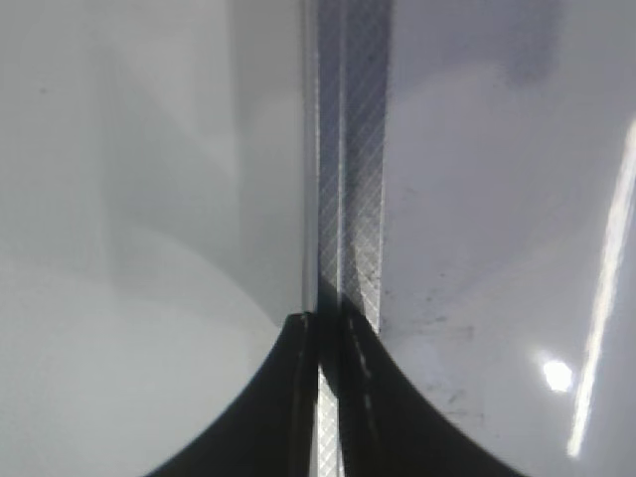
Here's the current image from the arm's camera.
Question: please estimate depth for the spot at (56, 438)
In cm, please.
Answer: 13.3

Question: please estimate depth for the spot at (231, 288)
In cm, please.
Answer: 12.8

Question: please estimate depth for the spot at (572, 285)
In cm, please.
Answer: 14.5

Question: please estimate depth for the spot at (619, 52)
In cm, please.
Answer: 12.4

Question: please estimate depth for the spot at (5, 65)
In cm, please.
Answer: 10.4

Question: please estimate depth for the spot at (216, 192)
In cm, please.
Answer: 11.9

